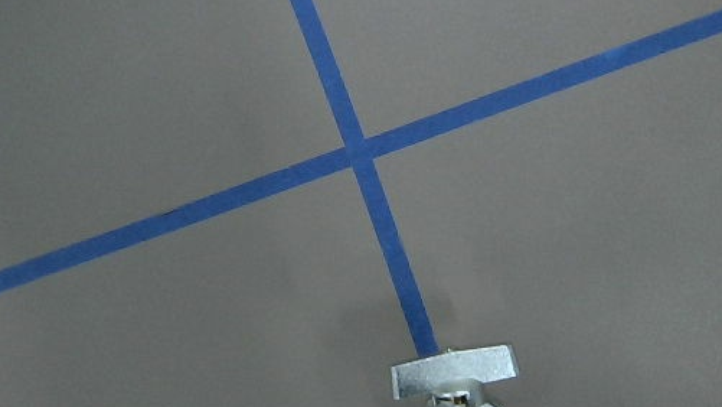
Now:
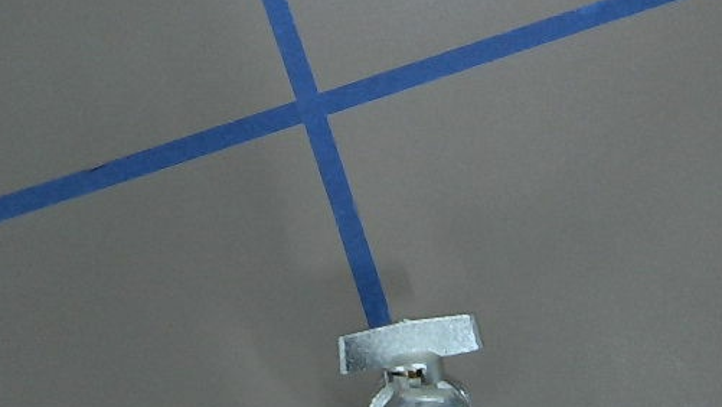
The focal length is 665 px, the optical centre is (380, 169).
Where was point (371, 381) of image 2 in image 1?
[420, 405]
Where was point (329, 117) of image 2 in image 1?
[375, 160]
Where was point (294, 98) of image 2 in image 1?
[343, 144]
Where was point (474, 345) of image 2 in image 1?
[512, 372]
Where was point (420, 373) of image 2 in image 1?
[464, 398]
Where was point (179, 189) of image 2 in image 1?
[242, 230]
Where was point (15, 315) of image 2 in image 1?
[102, 345]
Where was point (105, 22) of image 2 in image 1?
[171, 80]
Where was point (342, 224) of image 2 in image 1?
[389, 258]
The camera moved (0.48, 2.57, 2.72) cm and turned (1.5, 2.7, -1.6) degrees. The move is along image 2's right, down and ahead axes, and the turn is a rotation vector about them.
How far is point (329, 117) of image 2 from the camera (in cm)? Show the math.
Same point in image 1: (375, 160)
Lens distortion: small
Without the rotation = (375, 160) rotated by (-1.5, -2.7, 1.6) degrees = (344, 177)
Parallax in y = 177 - 117 = 60 px
Pixels from centre = 177 - 169 = 8 px
Depth = (focal length · move down - pixels from centre · move ahead) / parallax = (665 · 2.57 - 8 · 2.72) / 60 = (1709.05 - 21.76) / 60 = 1687.29 / 60 = 28.1 cm
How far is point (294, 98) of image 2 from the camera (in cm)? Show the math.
Same point in image 1: (343, 144)
Lens distortion: small
Without the rotation = (343, 144) rotated by (-1.5, -2.7, 1.6) degrees = (312, 160)
Parallax in y = 160 - 98 = 62 px
Pixels from centre = 160 - 169 = -9 px
Depth = (focal length · move down - pixels from centre · move ahead) / parallax = (665 · 2.57 - (-9) · 2.72) / 62 = (1709.05 - (-24.48)) / 62 = 1733.53 / 62 = 28.0 cm
